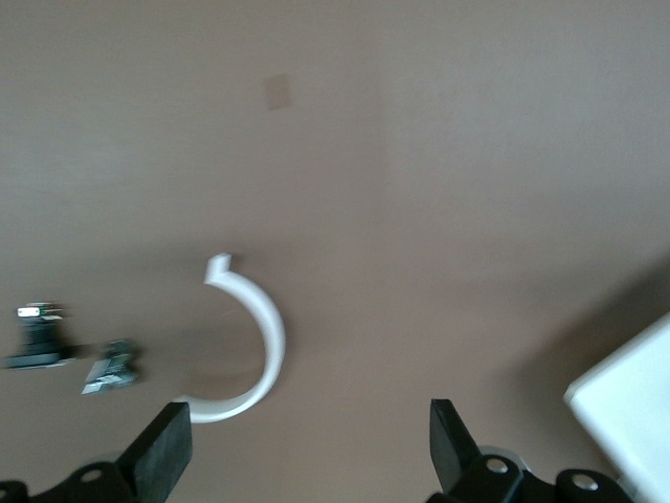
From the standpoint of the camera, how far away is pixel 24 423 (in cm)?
44.9

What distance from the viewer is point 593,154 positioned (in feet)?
1.297

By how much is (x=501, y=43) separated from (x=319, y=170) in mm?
207

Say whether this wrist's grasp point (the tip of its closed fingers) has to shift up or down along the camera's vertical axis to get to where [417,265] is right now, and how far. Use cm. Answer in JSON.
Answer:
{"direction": "up", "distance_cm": 5.2}

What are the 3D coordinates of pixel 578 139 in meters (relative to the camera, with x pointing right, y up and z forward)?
(0.234, 0.113, 0.393)

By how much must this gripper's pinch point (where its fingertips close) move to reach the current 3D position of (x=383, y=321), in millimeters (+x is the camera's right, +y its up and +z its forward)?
(58, -6, 264)

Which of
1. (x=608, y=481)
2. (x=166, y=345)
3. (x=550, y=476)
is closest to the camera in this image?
(x=608, y=481)

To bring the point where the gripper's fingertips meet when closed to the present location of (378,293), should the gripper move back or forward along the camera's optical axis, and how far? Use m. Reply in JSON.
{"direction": "forward", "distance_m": 0.258}

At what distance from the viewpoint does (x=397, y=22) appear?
37.2cm

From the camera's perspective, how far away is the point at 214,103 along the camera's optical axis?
1.262 ft

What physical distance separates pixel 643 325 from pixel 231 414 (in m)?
0.449

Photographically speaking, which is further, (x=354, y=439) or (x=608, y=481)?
(x=354, y=439)

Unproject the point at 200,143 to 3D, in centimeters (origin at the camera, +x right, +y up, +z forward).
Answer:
(-13.4, 10.9, 39.2)

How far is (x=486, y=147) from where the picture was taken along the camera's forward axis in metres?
0.394

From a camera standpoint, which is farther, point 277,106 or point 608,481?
point 277,106

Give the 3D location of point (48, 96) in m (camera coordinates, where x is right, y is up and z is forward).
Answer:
(-0.276, 0.151, 0.383)

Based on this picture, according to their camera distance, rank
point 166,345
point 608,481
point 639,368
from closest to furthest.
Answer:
point 608,481 → point 639,368 → point 166,345

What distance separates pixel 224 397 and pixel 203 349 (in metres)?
0.060

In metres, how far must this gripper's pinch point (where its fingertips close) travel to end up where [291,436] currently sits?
0.325

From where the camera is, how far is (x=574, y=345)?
0.434m

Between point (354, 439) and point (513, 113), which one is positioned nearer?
point (513, 113)

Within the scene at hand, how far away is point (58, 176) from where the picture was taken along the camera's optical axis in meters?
0.397

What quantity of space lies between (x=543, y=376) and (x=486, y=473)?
39.6cm

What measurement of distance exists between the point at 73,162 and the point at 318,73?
0.835 feet

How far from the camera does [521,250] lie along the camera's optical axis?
414 millimetres

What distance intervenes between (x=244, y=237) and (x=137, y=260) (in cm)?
11.4

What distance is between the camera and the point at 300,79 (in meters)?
0.381
